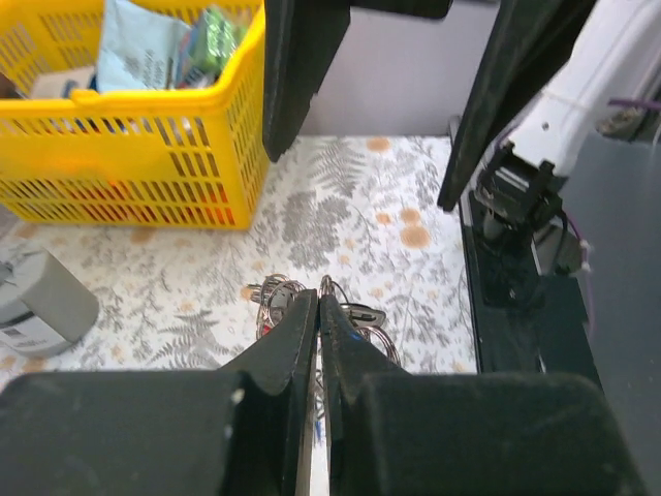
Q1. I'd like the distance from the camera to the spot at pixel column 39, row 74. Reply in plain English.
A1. Relative to the camera, the spot at pixel column 39, row 74 sits at a depth of 0.676 m.

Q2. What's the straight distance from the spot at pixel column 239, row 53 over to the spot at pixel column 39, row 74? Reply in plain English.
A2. The distance separating the spot at pixel column 239, row 53 and the spot at pixel column 39, row 74 is roughly 0.461 m.

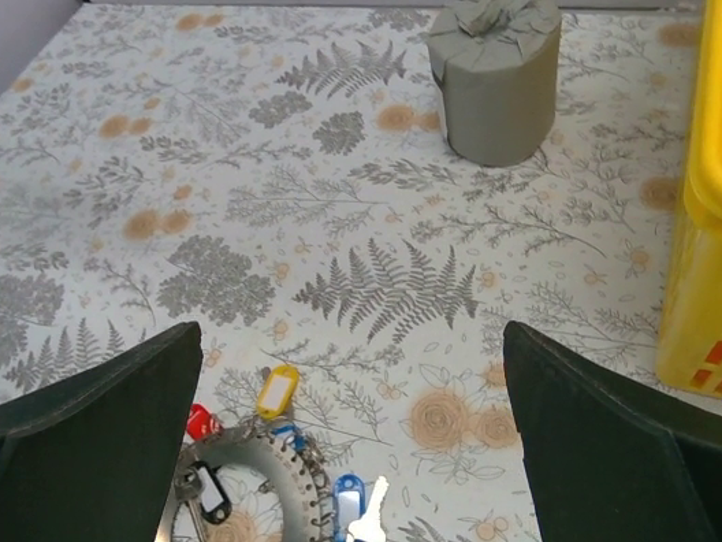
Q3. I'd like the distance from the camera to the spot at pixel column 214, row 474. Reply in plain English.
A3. Relative to the camera, the spot at pixel column 214, row 474 sits at a depth of 0.399 m.

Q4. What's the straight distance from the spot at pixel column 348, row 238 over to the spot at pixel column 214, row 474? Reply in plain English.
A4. The distance separating the spot at pixel column 348, row 238 and the spot at pixel column 214, row 474 is roughly 0.225 m.

